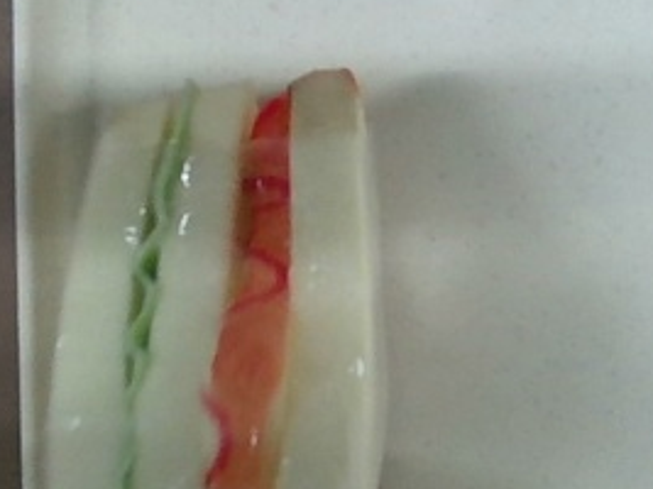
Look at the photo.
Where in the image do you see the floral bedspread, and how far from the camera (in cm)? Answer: I'd need a view that shows the floral bedspread, and this one doesn't.
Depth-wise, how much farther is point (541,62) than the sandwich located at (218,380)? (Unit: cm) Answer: Around 4.6 cm
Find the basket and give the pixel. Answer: I don't see any basket in this image.
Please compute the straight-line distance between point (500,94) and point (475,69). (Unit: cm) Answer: Around 0.7 cm
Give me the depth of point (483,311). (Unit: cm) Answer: Around 19.3 cm
